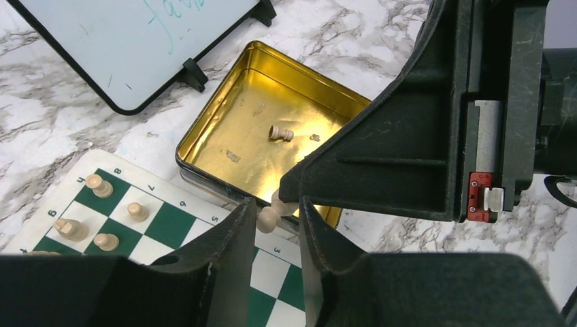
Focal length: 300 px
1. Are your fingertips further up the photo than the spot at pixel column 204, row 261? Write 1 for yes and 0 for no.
1
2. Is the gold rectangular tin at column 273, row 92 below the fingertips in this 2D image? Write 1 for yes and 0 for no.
0
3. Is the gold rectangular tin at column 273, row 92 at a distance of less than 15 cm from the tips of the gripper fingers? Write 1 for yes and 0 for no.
0
